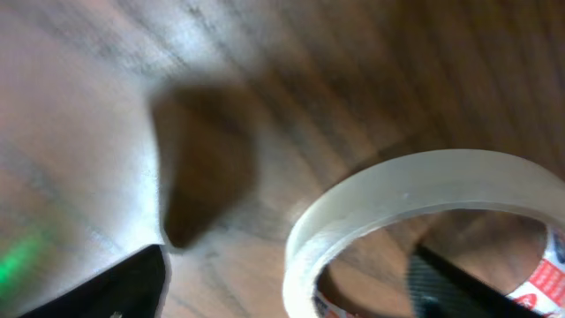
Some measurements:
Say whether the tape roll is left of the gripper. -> No.
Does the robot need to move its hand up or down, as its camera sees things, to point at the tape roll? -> Up.
